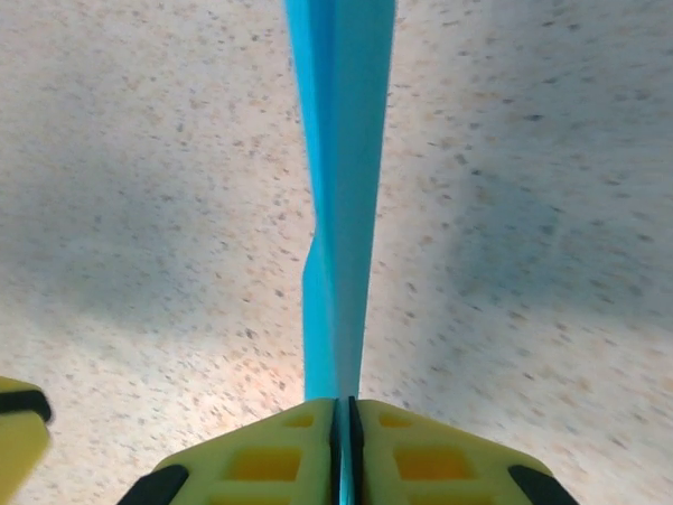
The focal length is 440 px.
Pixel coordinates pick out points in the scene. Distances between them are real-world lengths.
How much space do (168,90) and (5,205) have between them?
186 mm

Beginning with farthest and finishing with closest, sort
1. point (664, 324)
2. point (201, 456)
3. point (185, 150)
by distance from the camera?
point (185, 150) > point (664, 324) > point (201, 456)

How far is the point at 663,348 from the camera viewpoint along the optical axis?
13.2 cm

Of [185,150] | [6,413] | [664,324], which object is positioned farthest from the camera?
[185,150]

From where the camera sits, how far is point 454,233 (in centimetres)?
16.4

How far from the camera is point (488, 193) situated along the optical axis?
0.520 feet

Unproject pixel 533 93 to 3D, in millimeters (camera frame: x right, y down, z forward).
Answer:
(69, -55, 152)

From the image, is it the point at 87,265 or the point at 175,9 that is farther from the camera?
the point at 87,265

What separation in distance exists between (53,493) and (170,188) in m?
0.223

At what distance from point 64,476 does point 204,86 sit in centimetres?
26.2

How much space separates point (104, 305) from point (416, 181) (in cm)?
20.5

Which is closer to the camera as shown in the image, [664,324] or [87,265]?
[664,324]

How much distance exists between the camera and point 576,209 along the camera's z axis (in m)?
0.144

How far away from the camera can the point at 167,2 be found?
0.807ft

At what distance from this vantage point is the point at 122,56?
26.5 centimetres

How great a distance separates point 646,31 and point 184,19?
0.216 metres

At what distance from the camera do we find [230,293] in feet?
0.711

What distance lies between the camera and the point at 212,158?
8.88 inches

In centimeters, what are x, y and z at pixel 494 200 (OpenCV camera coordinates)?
(5.7, -1.8, 15.7)

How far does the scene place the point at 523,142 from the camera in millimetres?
153

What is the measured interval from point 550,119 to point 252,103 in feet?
0.438

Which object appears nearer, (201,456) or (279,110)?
(201,456)

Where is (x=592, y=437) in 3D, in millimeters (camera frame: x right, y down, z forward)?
(83, 60, 140)
